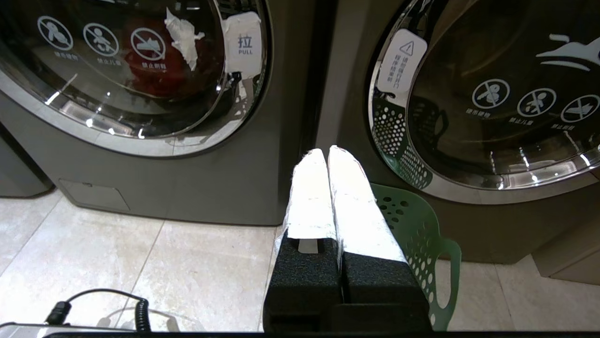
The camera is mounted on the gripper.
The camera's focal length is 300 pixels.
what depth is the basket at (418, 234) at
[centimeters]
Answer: 67.9cm
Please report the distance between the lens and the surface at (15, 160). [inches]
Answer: 32.5in
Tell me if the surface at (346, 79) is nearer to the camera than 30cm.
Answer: Nope
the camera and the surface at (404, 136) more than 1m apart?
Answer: Nope
